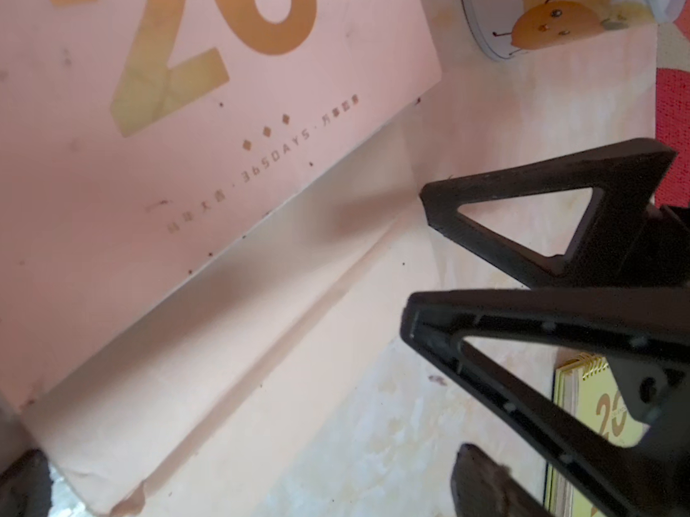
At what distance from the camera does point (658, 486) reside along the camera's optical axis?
0.389 ft

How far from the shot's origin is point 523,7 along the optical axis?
0.194 metres

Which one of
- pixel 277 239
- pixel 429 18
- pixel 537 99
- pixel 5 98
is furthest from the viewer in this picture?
pixel 537 99

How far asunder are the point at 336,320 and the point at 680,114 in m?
0.521

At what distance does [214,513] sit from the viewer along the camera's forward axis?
0.410ft

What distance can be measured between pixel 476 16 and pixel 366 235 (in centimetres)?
11.3

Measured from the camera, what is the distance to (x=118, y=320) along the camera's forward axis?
0.079 m

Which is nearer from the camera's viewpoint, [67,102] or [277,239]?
[67,102]

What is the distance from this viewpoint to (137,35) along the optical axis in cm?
7.6

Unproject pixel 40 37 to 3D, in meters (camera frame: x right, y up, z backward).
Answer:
(-0.054, 0.038, -0.063)

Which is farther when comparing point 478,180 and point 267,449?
point 478,180

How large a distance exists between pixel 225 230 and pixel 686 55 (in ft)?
1.885

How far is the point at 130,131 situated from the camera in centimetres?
7.6

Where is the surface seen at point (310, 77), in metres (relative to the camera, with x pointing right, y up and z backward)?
(-0.010, 0.046, -0.111)

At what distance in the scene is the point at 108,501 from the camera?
0.325 ft

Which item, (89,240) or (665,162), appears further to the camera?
(665,162)

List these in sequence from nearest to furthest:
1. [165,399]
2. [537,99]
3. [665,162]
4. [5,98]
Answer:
[5,98] < [165,399] < [665,162] < [537,99]

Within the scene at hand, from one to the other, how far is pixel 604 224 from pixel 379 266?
0.237 feet

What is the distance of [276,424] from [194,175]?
0.087m

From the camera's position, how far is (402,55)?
0.137m

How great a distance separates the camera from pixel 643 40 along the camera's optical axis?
0.419 m

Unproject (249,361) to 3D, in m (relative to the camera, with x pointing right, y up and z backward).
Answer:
(-0.030, -0.030, -0.129)

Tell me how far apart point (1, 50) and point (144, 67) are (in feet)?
0.084
